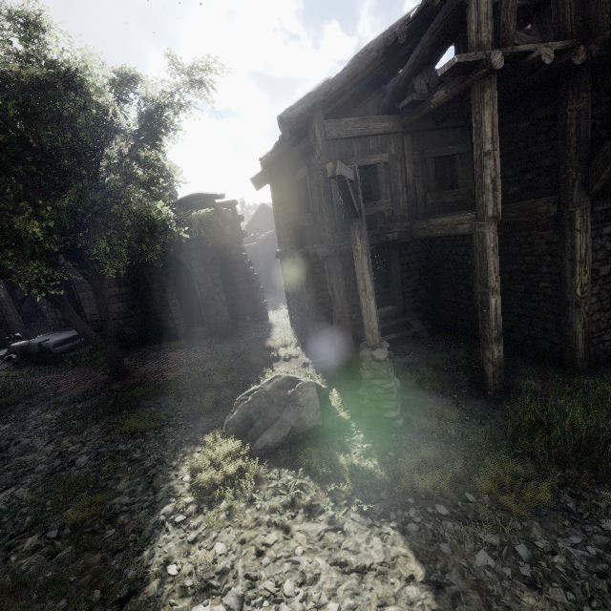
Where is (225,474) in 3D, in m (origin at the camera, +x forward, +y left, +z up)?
(5.21, 1.36, -2.87)

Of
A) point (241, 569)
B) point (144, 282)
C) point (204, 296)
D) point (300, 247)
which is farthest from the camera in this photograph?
point (144, 282)

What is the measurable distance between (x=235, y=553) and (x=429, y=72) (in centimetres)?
956

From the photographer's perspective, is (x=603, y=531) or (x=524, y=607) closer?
(x=524, y=607)

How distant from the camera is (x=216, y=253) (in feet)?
46.0

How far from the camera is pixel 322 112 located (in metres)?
7.32

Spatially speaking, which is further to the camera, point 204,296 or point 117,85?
point 204,296

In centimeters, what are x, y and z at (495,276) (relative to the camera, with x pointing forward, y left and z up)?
(631, -394, 60)

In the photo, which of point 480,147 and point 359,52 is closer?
point 480,147

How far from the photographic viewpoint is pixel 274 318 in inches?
705

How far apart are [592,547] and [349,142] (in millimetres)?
8351

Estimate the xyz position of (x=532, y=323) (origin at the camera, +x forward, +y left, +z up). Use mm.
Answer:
(8086, -6001, -467)

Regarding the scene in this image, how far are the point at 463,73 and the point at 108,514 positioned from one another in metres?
9.89

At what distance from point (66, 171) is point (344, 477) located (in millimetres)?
9919

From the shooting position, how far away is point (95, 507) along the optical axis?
199 inches

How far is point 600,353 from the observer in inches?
286

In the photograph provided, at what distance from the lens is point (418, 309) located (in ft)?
38.1

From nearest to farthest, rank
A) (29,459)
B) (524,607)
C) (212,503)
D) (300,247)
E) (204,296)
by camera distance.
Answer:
1. (524,607)
2. (212,503)
3. (29,459)
4. (300,247)
5. (204,296)

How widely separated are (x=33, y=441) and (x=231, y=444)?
213 inches

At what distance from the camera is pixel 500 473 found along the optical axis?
4676 millimetres

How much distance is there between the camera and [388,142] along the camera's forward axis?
312 inches

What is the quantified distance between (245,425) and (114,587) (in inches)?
117

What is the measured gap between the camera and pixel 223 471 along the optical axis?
17.5 feet
